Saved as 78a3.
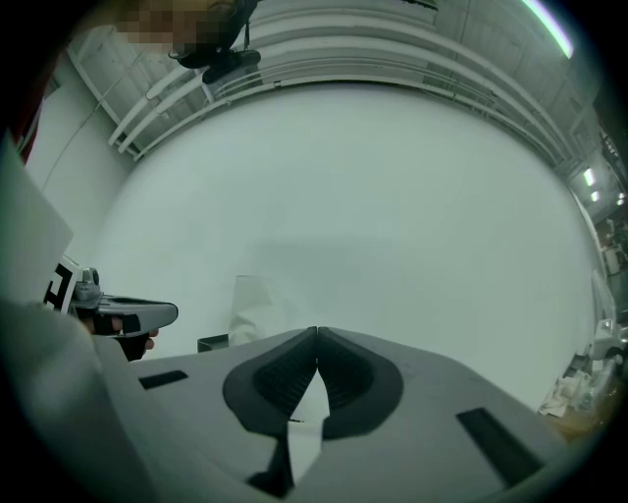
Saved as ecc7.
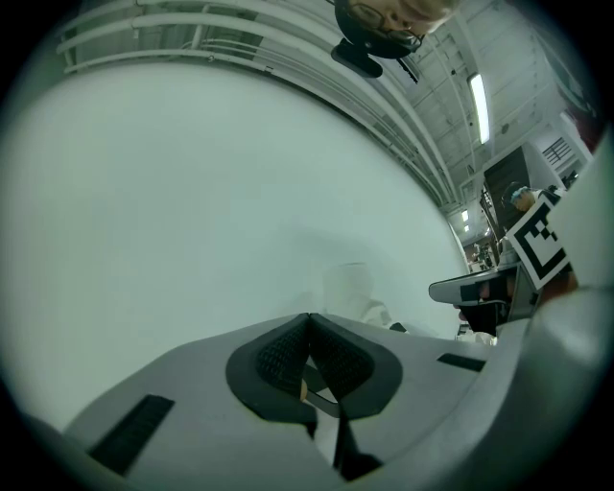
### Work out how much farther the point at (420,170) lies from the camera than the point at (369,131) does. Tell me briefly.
The point at (420,170) is farther by 52.8 cm.

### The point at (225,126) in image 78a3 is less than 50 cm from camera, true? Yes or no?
No

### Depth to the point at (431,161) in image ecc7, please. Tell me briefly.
Depth: 161.4 cm.

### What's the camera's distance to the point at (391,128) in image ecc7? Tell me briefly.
Roughly 128.6 cm from the viewpoint.

